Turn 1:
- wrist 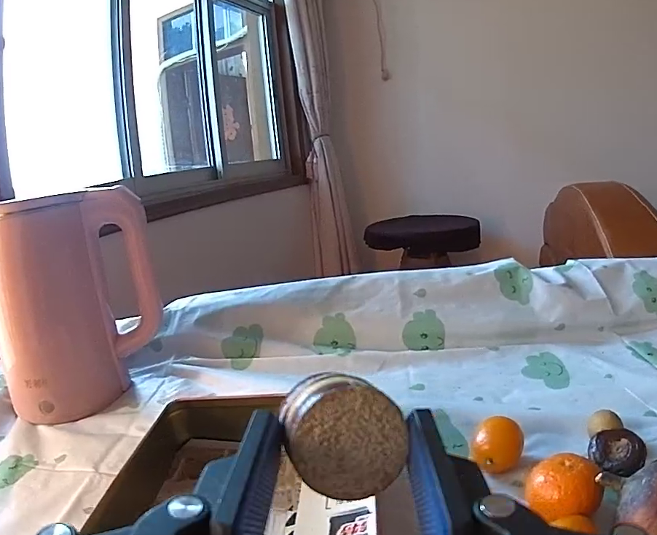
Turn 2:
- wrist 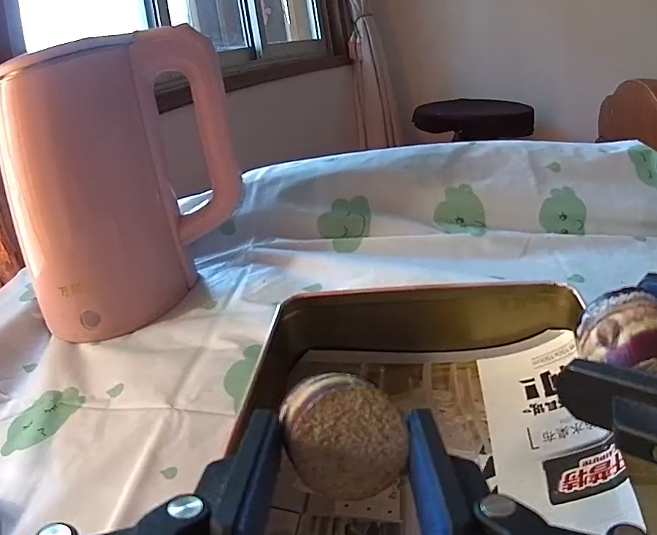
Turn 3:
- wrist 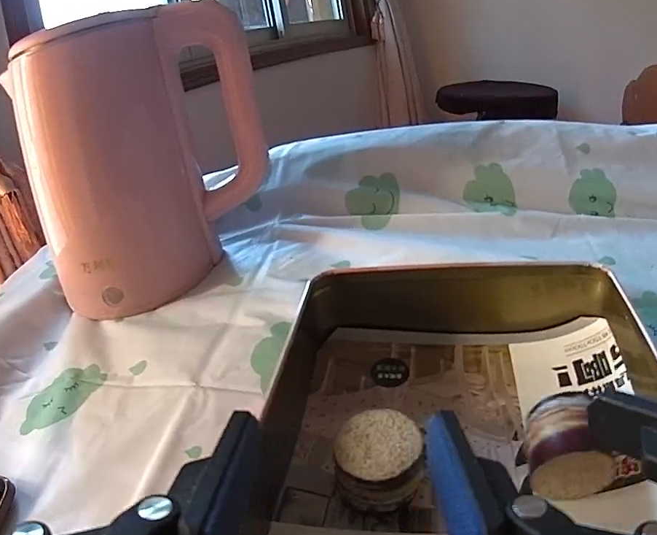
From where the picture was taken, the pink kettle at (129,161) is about 0.3 m away.
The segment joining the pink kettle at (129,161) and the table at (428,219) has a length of 0.2 m.
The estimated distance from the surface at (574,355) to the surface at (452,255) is 0.1 m.
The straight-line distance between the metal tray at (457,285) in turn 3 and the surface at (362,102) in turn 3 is 2.1 m.
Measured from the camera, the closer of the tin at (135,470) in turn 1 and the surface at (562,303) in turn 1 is the tin at (135,470) in turn 1.
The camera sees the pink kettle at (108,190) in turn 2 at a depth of 0.3 m.
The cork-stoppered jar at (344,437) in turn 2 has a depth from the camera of 0.1 m.
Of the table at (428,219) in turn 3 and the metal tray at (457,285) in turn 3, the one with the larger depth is the table.
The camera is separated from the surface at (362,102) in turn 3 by 2.1 m.
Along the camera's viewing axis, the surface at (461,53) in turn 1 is 2.3 m out.
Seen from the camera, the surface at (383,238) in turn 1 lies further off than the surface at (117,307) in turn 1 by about 0.9 m.
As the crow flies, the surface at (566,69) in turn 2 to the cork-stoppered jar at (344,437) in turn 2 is 2.5 m.
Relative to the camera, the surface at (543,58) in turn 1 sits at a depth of 2.1 m.
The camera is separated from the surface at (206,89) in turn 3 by 1.3 m.
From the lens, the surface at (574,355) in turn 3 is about 0.2 m away.
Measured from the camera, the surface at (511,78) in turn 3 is 2.2 m away.
